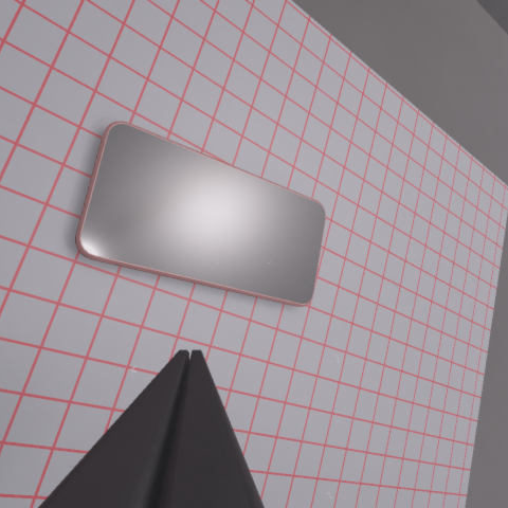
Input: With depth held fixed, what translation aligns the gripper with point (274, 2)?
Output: 4.1 centimeters right and 16.1 centimeters up.
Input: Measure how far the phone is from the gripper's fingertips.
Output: 10.3 centimeters.
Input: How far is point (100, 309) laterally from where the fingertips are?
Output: 5.1 centimeters left.
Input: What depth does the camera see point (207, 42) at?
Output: 20.0 centimeters.
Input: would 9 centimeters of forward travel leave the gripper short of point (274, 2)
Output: Yes.
